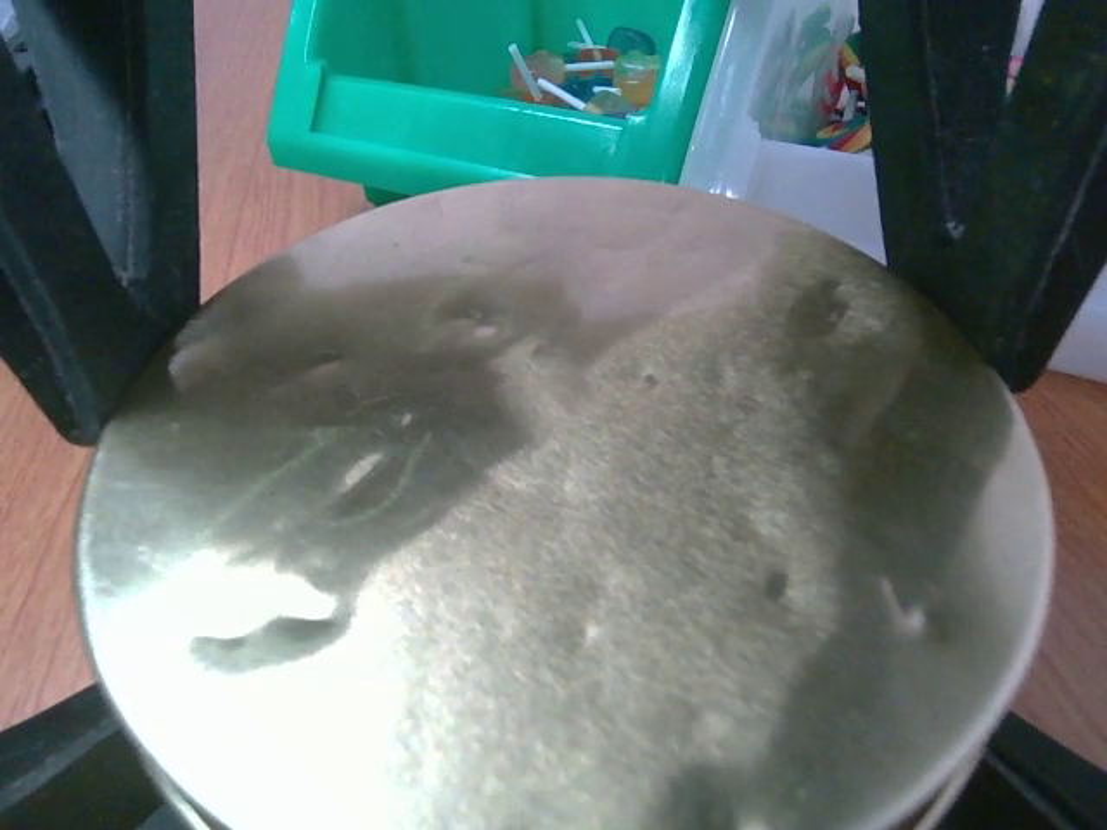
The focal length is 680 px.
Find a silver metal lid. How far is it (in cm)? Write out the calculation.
Pixel: (571, 502)
Edge pixels: (83, 504), (1047, 504)
Size in pixels = 1047 - 83 = 964 px
Actual size ≈ 8.3 cm
Distance from the camera = focal length × actual size / size in pixels = 680 × 8.3 / 964 = 5.9 cm
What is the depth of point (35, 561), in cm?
12.9
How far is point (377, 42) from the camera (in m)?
0.20
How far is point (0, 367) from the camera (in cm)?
17.0
